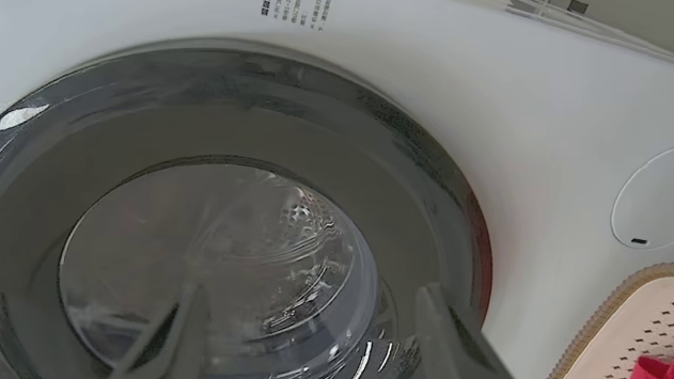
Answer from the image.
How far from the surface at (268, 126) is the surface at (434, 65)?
13.6 centimeters or so.
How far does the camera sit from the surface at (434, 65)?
The camera is 40.8 centimeters from the surface at (434, 65).
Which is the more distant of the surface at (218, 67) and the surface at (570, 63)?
I think the surface at (570, 63).
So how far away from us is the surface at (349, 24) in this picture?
Roughly 38.7 centimeters from the viewpoint.
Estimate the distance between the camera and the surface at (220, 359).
Depth: 56.7 centimeters.
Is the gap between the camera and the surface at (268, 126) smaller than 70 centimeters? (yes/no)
yes
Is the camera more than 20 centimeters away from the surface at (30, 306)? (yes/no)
yes
